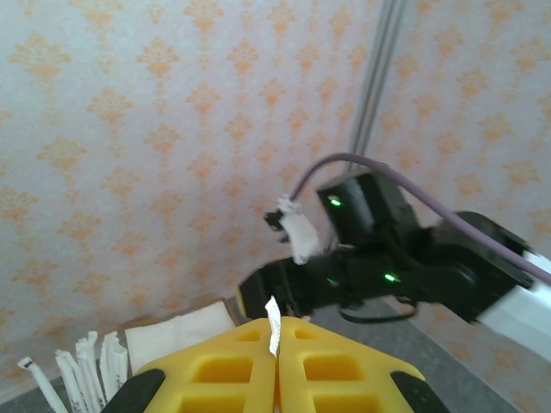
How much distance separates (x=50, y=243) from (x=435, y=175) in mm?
731

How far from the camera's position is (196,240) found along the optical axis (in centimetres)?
69.7

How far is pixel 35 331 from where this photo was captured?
0.57m

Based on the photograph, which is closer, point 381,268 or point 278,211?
point 381,268

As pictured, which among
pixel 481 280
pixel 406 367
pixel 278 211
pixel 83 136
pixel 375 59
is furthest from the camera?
pixel 375 59

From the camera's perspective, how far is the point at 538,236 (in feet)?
2.01

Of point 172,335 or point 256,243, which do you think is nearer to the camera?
point 172,335

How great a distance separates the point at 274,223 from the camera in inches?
15.00

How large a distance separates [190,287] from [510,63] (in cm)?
74.1

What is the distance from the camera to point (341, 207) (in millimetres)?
308

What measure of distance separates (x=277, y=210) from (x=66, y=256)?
378mm

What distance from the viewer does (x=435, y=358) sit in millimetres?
738

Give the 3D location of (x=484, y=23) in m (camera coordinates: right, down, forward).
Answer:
(0.361, -0.315, 0.589)

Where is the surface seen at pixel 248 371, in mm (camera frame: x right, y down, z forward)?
(-6, 34, 70)

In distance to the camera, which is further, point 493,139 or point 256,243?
point 256,243

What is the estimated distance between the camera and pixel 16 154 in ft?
1.41

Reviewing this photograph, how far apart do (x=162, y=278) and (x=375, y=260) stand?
50.3cm

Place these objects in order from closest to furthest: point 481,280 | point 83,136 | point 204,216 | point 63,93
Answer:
point 481,280
point 63,93
point 83,136
point 204,216

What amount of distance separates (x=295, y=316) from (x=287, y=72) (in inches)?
17.84

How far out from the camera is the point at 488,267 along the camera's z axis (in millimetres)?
247

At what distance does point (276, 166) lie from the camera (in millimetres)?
735

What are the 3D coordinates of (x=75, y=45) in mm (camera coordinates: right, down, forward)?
(-245, -196, 411)

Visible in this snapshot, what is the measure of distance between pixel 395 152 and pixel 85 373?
72.3 centimetres
